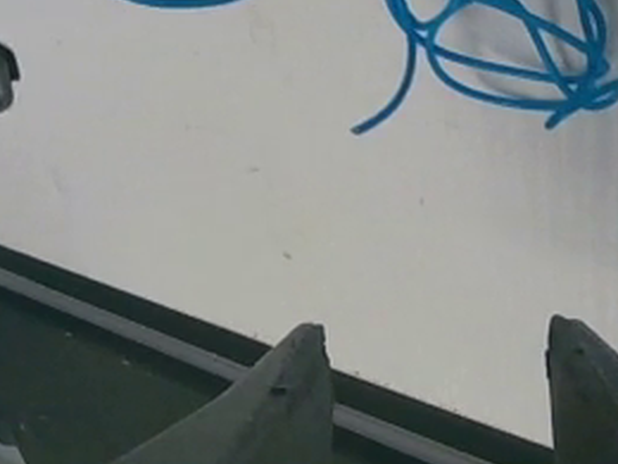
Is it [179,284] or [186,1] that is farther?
[179,284]

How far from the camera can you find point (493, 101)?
20.2cm

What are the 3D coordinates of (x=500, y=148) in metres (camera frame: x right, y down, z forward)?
(0.044, -0.019, 0.207)

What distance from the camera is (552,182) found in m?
0.202

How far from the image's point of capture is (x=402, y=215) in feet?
0.790

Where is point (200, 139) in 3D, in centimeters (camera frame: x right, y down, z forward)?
(-3.1, -2.8, 28.4)

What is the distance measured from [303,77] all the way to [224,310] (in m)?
0.111

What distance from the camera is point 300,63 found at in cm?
23.8

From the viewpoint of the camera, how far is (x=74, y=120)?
0.327 m

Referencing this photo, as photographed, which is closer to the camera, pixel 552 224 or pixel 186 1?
pixel 552 224

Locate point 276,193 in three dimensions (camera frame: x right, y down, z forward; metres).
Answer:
(-0.009, -0.011, 0.272)

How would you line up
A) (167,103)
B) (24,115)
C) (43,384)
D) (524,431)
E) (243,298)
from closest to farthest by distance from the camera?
(524,431)
(167,103)
(243,298)
(24,115)
(43,384)

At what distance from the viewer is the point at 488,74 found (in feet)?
0.655

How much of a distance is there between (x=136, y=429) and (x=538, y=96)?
0.278 metres

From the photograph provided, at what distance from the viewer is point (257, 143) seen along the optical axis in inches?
10.48

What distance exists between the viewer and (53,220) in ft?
1.235

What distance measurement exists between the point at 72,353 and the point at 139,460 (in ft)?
1.118

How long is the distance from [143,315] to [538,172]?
0.677 feet

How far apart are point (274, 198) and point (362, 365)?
5.8cm

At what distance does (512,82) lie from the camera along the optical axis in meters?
0.196

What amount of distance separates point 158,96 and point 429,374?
0.116 metres

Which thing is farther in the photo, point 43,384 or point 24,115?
point 43,384

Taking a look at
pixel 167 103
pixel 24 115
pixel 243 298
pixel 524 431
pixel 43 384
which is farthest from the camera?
pixel 43 384
